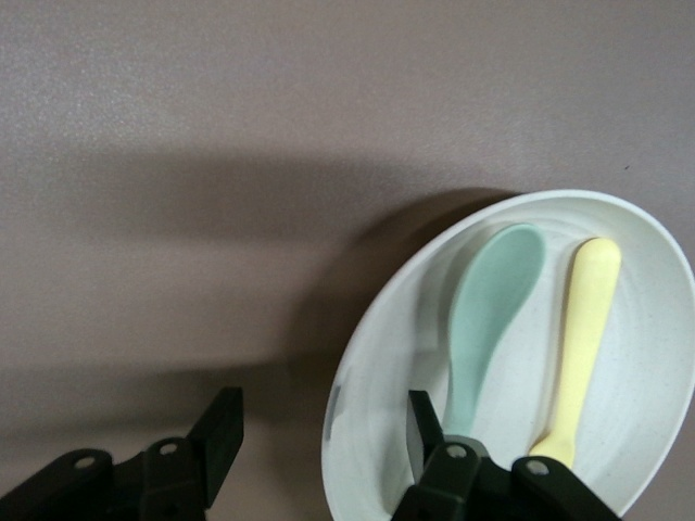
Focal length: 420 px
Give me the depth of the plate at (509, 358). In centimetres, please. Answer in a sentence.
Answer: Seen from the camera, the plate at (509, 358) lies at a depth of 20.2 centimetres.
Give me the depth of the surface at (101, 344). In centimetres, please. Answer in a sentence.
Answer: Seen from the camera, the surface at (101, 344) lies at a depth of 15.1 centimetres.
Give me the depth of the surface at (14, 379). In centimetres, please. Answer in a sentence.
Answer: Seen from the camera, the surface at (14, 379) lies at a depth of 14.5 centimetres.
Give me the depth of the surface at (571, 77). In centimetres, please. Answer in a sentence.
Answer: Seen from the camera, the surface at (571, 77) lies at a depth of 18.7 centimetres.
